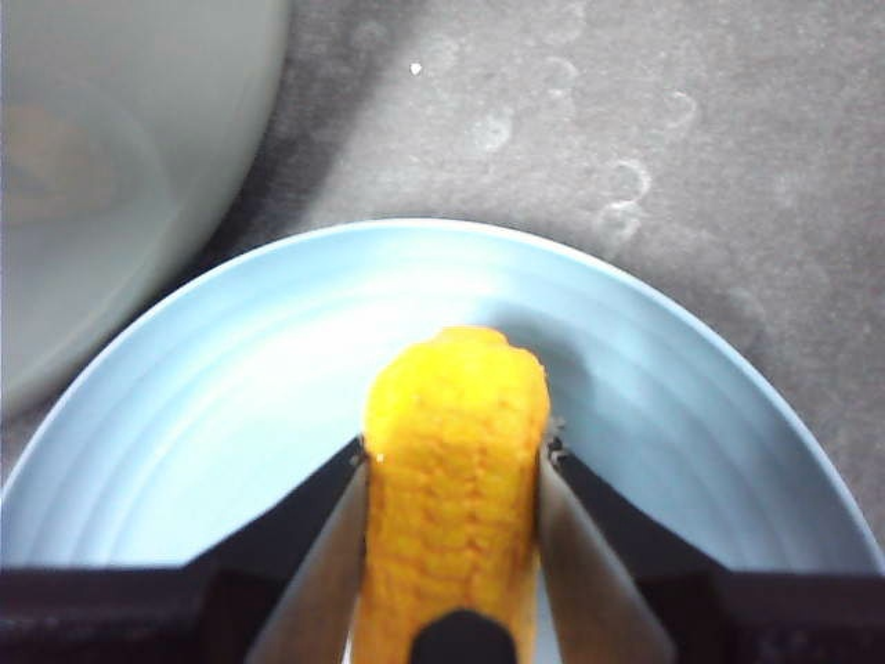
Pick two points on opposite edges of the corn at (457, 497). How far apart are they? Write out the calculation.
Real size ≈ 3.0 cm
Edge pixels: (370, 492), (533, 502)
Size in pixels = √((533 − 370)² + (502 − 492)²) = 163 px
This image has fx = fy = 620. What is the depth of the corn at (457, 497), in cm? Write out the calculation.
Distance from the camera = focal length × real size / size in pixels = 620 × 3.0 / 163 = 11.4 cm
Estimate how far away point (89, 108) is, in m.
0.159
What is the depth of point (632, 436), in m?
0.142
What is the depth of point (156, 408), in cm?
16.3
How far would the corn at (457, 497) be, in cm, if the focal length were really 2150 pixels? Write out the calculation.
Distance from the camera = focal length × real size / size in pixels = 2150 × 3.0 / 163 = 39.6 cm
